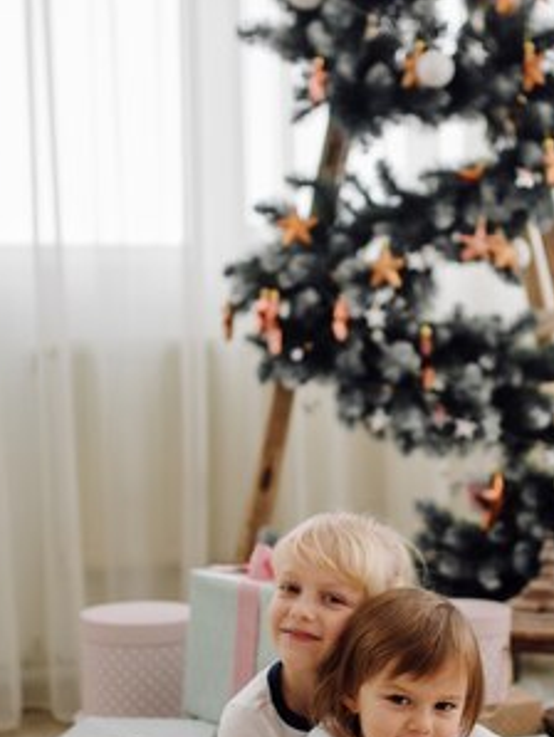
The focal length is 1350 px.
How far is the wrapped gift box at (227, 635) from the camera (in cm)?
213.1
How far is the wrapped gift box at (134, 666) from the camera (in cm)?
235.4
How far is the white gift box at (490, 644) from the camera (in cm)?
223.4
